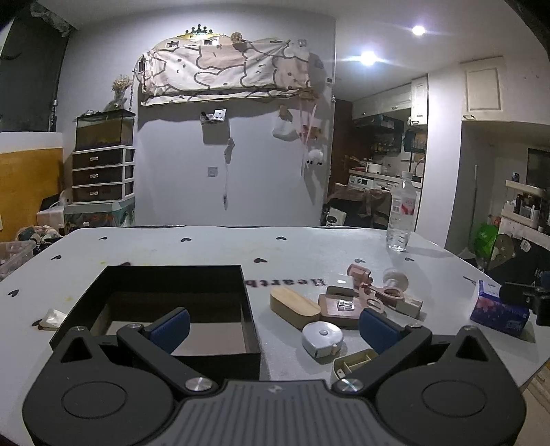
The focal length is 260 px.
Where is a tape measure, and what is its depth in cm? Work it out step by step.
Position in the image: (322, 339)
Edge pixels: (301, 343), (343, 335)
Size in the image = sqrt((343 - 301)**2 + (343 - 335)**2) = 43 px
True size ~ 5.2 cm
Distance = focal length * true size / size in the image = 260 * 5.2 / 43 = 31.4 cm
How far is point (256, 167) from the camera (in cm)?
138.6
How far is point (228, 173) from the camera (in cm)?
137.5
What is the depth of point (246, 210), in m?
1.453
